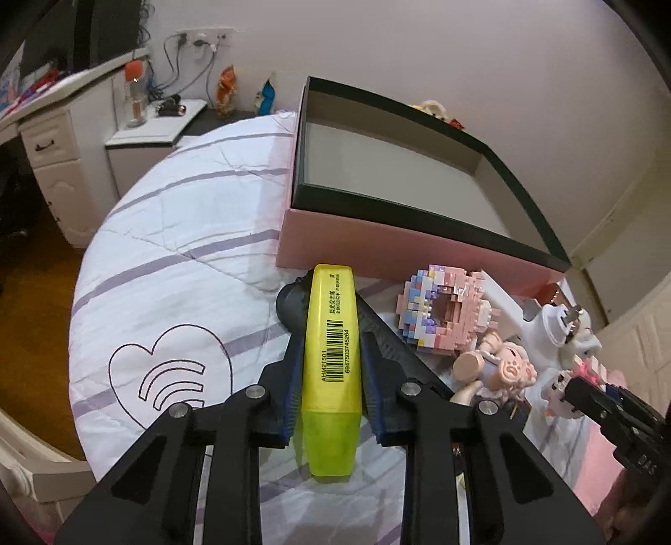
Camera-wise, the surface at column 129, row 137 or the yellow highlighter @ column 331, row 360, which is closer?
The yellow highlighter @ column 331, row 360
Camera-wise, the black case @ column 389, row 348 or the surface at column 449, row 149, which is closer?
The black case @ column 389, row 348
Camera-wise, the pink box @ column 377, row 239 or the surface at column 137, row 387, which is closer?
The surface at column 137, row 387
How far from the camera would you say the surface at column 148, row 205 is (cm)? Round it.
About 14cm
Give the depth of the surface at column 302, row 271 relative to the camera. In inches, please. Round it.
About 6in
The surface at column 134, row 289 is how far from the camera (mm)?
About 110mm
